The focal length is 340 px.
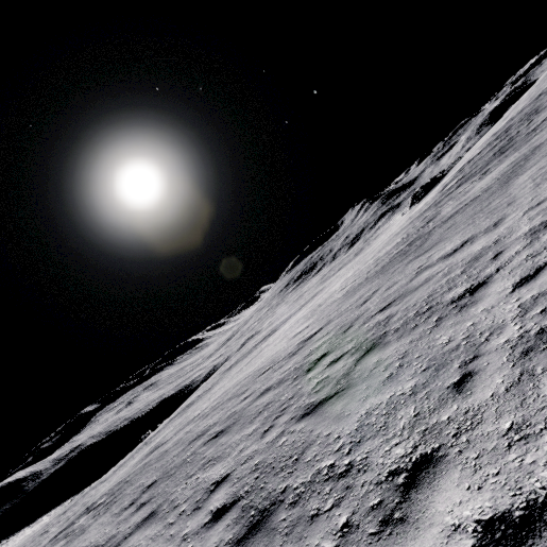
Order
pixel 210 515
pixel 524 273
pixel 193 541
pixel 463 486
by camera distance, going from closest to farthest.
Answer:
pixel 463 486, pixel 193 541, pixel 210 515, pixel 524 273

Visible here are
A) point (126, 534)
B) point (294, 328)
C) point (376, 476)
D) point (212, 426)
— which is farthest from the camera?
point (294, 328)

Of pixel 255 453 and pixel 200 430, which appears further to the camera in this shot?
pixel 200 430

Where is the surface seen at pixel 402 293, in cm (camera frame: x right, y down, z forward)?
(346, 59, 939)

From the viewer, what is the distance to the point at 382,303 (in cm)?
986

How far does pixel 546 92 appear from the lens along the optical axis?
115ft

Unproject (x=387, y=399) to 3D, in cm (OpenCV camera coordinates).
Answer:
(160, 181, 482)

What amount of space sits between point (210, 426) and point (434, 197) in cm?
2670

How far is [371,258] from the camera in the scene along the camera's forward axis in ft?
77.6

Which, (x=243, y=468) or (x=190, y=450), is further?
(x=190, y=450)

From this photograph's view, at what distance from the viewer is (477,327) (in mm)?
5015

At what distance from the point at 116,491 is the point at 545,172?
56.8 feet

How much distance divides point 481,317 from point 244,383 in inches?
385

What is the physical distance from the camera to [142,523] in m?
6.70

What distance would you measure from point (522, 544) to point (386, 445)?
1841 millimetres

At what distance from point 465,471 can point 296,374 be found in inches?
256

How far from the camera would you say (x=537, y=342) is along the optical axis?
12.4ft

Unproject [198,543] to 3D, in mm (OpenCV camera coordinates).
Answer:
(-1081, 3867, 4608)

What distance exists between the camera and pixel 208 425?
35.4ft

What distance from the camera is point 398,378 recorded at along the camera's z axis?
517cm

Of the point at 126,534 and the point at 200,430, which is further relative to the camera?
the point at 200,430

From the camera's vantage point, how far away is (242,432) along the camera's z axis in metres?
7.75

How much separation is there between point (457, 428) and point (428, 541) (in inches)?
47.4
